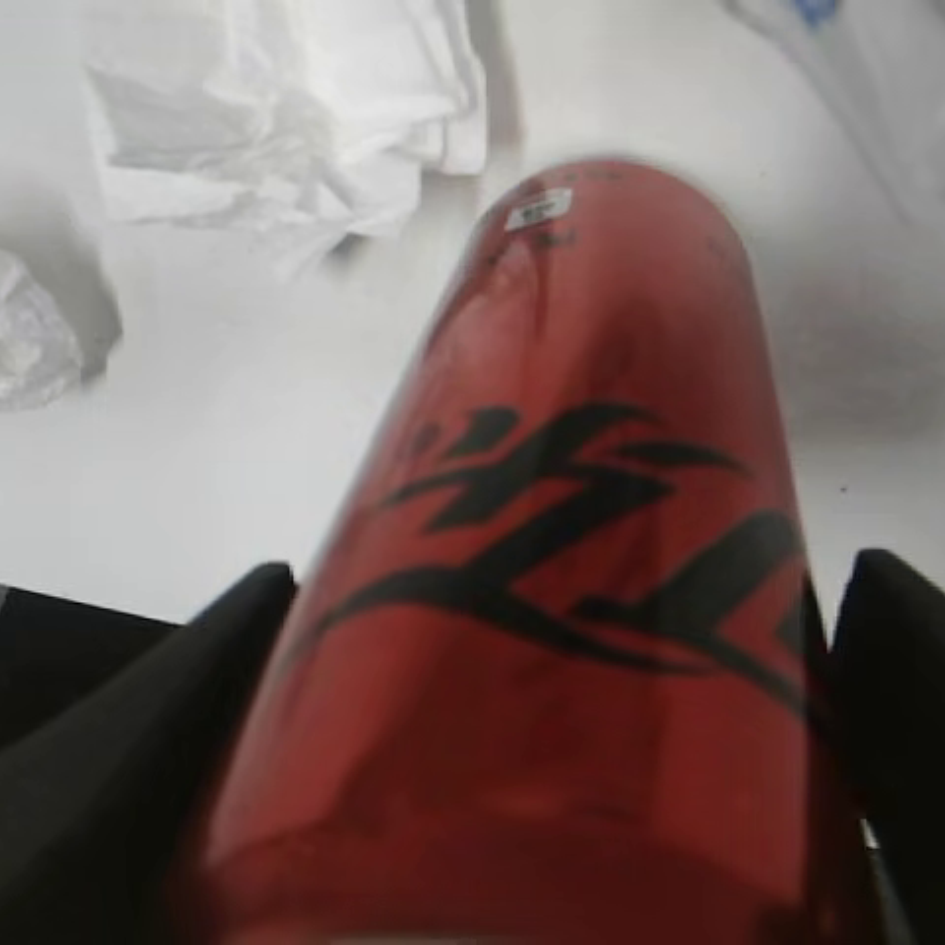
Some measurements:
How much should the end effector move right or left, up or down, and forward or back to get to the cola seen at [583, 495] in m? right by 0.000, then up by 0.032, then back by 0.022
